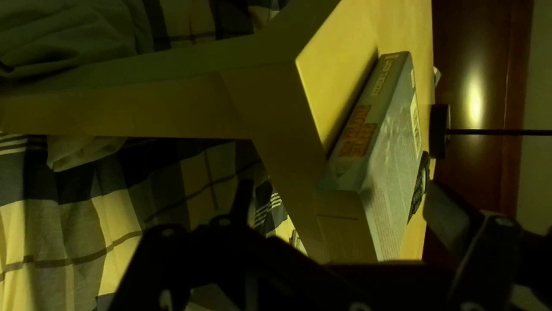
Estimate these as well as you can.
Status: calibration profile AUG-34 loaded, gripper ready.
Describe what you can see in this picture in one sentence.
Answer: In a dim, sideways view, a thick book with orange lettering on its spine rests on a yellowish wooden surface beside plaid fabric, with your dark gripper showing along the edge.
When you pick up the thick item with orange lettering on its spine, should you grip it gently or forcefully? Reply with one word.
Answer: Gently
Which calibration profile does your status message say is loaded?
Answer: AUG-34
How far into the scene is the spot at pixel x=276, y=151, counting from the camera? A rough figure will do. Tell me briefly.
Answer: The camera is 0.20m from the spot at pixel x=276, y=151.
Need to know the nearer one: the spot at pixel x=233, y=188 or the book at x=390, y=160. Tell me briefly.
Answer: That's the book at x=390, y=160.
What's the camera's distance to the spot at pixel x=412, y=100? A rough figure will do. Tell me briefly.
Answer: The camera is 0.27m from the spot at pixel x=412, y=100.
